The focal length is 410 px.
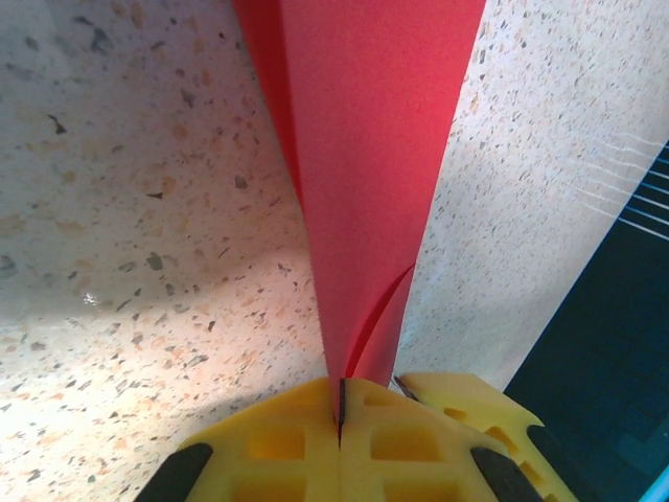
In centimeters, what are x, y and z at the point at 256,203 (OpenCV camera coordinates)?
(-2.0, -1.2, 10.3)

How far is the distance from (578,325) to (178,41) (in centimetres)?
65.3

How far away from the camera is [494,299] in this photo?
0.305 metres

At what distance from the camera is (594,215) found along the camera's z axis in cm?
41.3

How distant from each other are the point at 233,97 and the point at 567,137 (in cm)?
22.3

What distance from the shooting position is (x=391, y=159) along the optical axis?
0.124 m

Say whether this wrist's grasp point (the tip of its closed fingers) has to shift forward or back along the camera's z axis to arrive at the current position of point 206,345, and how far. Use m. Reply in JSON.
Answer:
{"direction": "forward", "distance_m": 0.023}

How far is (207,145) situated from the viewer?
0.283 feet

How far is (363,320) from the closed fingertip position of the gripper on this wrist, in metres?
0.055

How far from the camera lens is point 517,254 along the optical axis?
0.288 metres

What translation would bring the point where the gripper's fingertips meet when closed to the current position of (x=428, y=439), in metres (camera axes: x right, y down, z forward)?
(0.014, -0.003, -0.026)

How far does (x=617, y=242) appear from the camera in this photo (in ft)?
1.854

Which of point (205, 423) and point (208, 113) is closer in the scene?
point (208, 113)

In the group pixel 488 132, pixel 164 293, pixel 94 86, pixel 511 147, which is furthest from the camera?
pixel 511 147

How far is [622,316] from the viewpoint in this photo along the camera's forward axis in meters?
0.556

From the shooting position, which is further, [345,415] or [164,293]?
[164,293]

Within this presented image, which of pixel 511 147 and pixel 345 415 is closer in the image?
pixel 345 415

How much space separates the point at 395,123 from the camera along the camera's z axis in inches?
4.66

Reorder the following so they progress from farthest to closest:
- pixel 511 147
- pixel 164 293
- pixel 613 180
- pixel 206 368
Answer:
1. pixel 613 180
2. pixel 511 147
3. pixel 206 368
4. pixel 164 293

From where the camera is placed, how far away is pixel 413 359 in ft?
0.804

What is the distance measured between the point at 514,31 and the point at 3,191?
0.522 ft

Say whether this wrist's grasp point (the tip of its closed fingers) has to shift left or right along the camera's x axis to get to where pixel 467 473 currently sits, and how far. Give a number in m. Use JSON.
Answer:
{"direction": "right", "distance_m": 0.017}

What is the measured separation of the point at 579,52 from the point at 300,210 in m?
0.169

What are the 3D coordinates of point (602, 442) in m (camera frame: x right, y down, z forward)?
(0.373, 0.268, 0.560)

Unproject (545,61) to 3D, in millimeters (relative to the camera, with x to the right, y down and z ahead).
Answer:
(90, -81, 172)

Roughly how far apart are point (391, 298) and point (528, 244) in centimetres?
18.0

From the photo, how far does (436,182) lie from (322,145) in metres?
0.063
